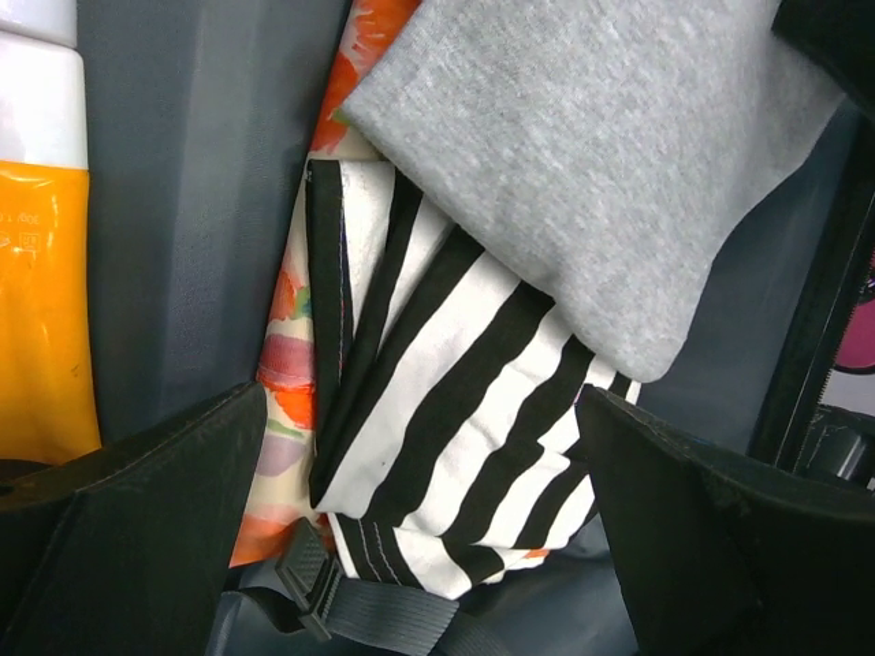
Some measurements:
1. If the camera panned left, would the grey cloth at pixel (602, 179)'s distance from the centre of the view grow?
Yes.
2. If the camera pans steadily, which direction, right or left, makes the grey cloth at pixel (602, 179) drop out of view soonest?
Left.
